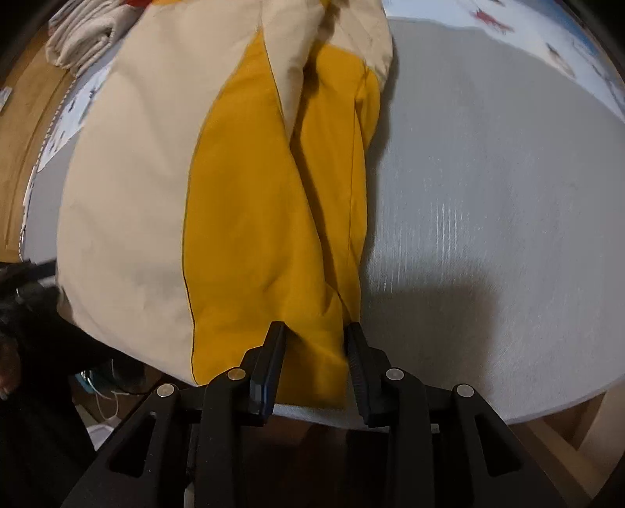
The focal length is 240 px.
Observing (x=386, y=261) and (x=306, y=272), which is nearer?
(x=306, y=272)

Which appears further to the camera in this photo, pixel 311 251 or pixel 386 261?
pixel 386 261

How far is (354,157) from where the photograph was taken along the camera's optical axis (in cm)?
10.7

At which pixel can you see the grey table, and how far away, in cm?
(488,195), 11.8 cm

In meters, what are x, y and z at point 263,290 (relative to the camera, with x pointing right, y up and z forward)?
(-0.023, -0.012, 0.110)

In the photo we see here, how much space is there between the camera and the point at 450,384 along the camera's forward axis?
0.388 feet

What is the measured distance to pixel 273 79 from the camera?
102mm

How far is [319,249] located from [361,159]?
4.9cm

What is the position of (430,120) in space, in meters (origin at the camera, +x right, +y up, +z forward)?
(0.079, 0.097, 0.127)

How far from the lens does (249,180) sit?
4.26 inches

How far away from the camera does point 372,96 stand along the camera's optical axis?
107 millimetres

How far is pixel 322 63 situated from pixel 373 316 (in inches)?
5.97

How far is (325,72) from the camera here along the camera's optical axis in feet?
0.35

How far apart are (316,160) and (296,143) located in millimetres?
15

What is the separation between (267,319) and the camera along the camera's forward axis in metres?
0.11

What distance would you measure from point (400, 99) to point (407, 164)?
0.05m

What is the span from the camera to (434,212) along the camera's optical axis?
0.12 m
